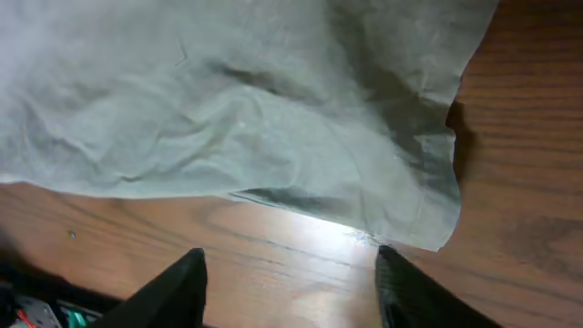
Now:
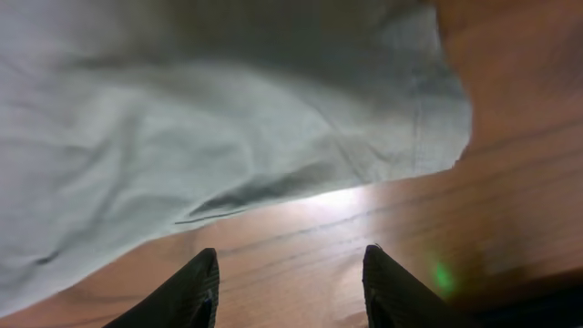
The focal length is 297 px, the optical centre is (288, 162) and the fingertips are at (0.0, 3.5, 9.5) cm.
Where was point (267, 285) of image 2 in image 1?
[242, 270]
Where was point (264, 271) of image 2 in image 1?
[246, 259]
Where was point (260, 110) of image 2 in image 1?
[318, 146]
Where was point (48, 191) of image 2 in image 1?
[154, 137]
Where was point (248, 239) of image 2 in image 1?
[248, 231]
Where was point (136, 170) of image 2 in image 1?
[215, 150]
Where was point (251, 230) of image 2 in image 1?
[254, 227]
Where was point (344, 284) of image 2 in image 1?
[295, 303]
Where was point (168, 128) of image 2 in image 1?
[250, 134]
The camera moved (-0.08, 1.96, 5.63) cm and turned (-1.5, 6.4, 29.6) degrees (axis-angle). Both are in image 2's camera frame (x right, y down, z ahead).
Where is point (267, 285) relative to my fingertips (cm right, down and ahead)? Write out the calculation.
In image 1: (242, 270)
Lens distortion: small
Without the rotation = (242, 270) rotated by (1.5, -6.4, -29.6) degrees = (268, 280)
Shift in y = 280 − 285 = -5 px, too small to triangulate
Depth ≈ 21.0 cm
Right of the camera = (x − centre x) × depth ÷ focal length = (267 − 288) × 21.0 ÷ 297 = -1.5 cm
Down from the camera = (y − centre y) × depth ÷ focal length = (285 − 162) × 21.0 ÷ 297 = 8.7 cm
From the fingertips = (right, down, depth) − fingertips = (-1.5, 8.7, 21.0) − (0.0, 3.5, 9.5) = (-1.5, 5.2, 11.5) cm
Between the fingers? no
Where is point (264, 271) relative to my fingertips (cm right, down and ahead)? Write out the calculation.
In image 1: (246, 259)
Lens distortion: small
Without the rotation = (246, 259) rotated by (1.5, -6.4, -29.6) degrees = (266, 268)
Shift in y = 268 − 271 = -3 px, too small to triangulate
Depth ≈ 20.1 cm
Right of the camera = (x − centre x) × depth ÷ focal length = (264 − 288) × 20.1 ÷ 297 = -1.6 cm
Down from the camera = (y − centre y) × depth ÷ focal length = (271 − 162) × 20.1 ÷ 297 = 7.4 cm
From the fingertips = (right, down, depth) − fingertips = (-1.6, 7.4, 20.1) − (0.0, 3.5, 9.5) = (-1.6, 3.9, 10.6) cm
Between the fingers? no
